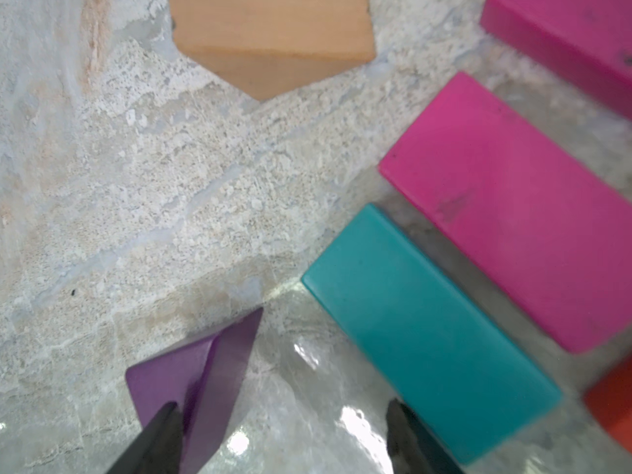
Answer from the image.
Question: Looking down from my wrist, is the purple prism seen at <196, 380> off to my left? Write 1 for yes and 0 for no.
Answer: 1

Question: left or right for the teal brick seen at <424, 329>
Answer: Right.

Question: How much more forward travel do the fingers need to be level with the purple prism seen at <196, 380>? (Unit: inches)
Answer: Approx. 0.2 inches.

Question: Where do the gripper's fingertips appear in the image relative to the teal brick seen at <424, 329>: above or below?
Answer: Below.

